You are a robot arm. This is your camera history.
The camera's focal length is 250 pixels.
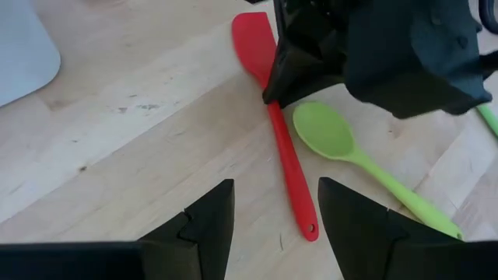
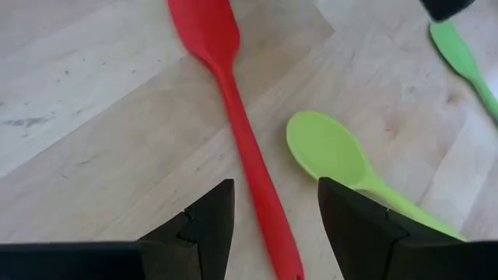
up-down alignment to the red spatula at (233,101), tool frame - up: 28 mm
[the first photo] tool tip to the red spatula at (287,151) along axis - 91 mm
